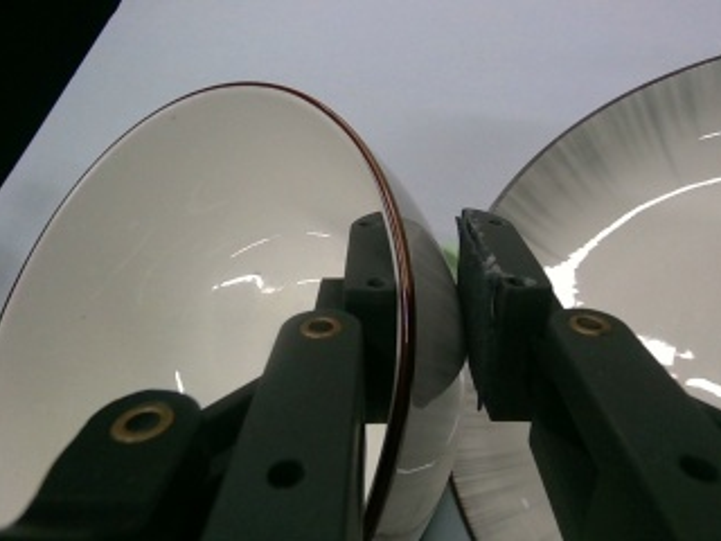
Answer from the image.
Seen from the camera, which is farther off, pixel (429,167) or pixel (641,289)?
Pixel (429,167).

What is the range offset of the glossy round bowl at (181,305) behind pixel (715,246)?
55 millimeters.

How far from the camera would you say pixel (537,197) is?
163 millimeters.

